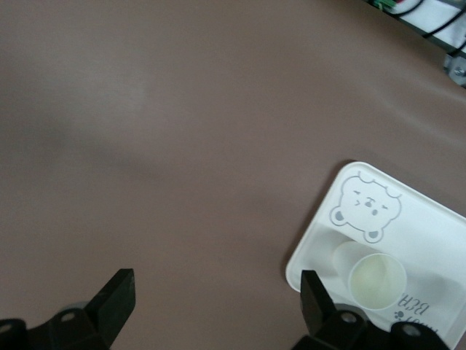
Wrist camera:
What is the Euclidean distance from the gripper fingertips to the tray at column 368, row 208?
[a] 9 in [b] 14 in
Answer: b
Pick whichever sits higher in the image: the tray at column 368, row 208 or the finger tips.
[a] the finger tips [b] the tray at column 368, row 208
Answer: b
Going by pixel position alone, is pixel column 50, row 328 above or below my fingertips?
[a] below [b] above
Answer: a
